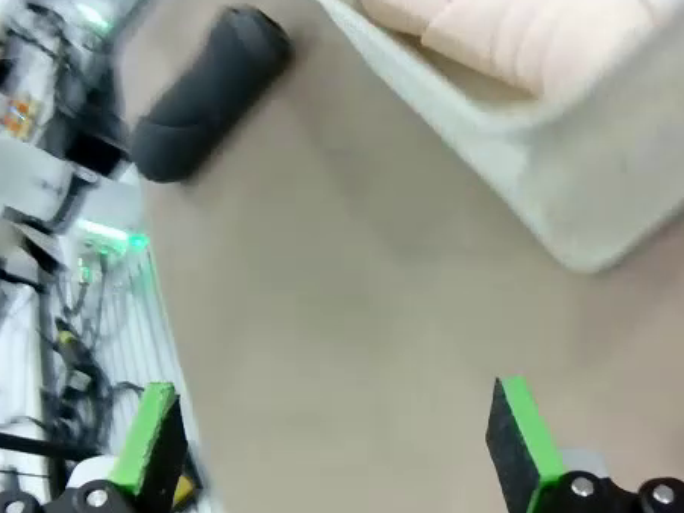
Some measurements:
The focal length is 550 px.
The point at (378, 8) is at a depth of 36.0 cm.
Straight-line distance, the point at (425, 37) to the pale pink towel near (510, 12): 7.0 cm.
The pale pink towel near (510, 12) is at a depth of 27.8 cm.
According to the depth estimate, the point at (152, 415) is 12.5 cm from the camera.
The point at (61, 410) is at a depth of 90.1 cm.
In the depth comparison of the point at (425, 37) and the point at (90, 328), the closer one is the point at (425, 37).
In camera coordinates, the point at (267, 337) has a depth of 42.3 cm.
